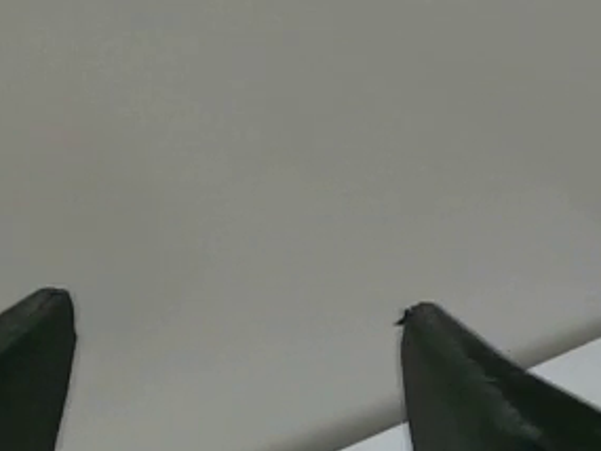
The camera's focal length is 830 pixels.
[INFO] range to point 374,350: 55.4 centimeters
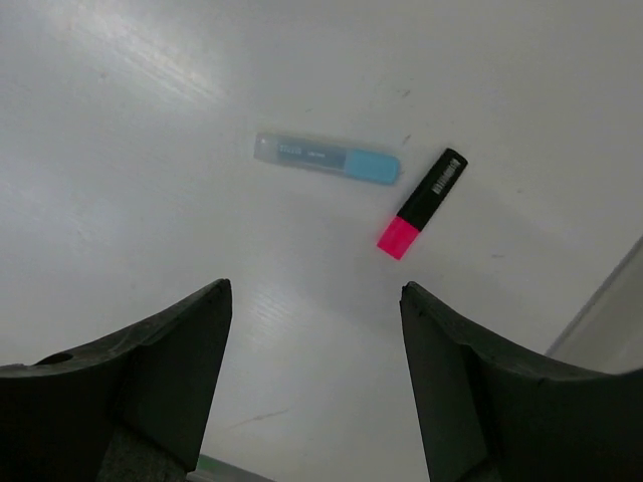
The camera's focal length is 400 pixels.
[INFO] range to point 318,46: 30.6 centimeters
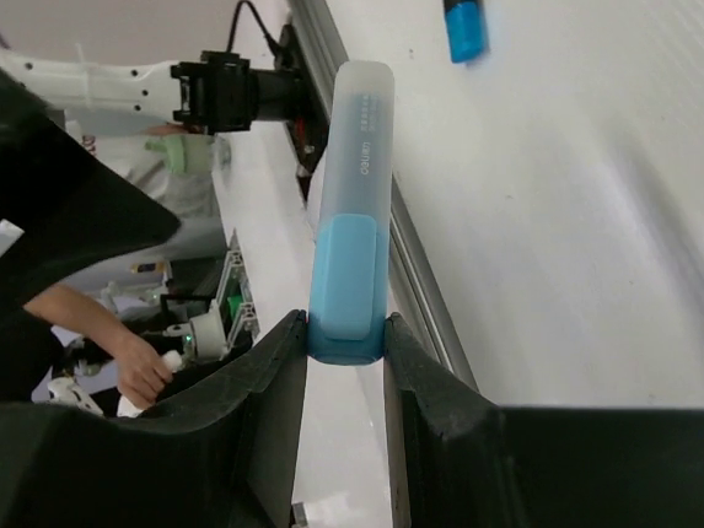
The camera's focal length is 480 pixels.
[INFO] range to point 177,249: 289.7 centimeters
